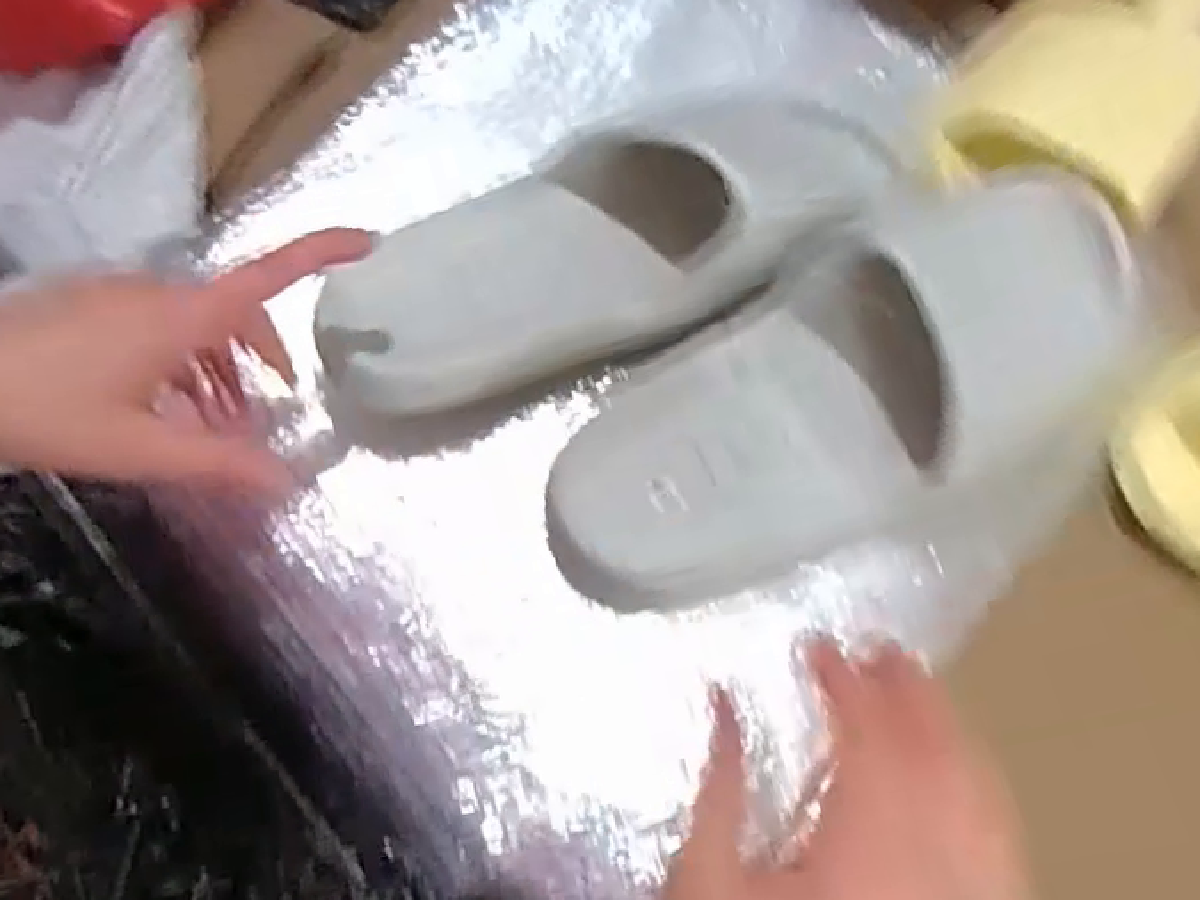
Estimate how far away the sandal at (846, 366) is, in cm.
41.9
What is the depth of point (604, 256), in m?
0.41
